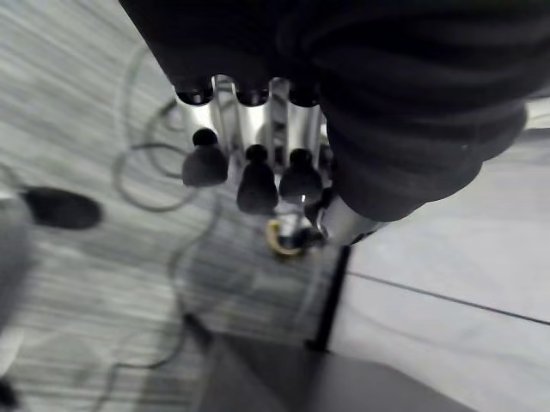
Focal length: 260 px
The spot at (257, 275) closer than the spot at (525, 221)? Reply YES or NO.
NO

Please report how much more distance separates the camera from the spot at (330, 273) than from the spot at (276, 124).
772 millimetres

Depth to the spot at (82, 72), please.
515 millimetres

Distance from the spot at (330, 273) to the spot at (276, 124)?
824 millimetres

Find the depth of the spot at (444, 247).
631 millimetres

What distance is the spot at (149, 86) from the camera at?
579 millimetres

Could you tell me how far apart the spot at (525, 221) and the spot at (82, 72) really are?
958 millimetres

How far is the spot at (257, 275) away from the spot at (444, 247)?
486 millimetres

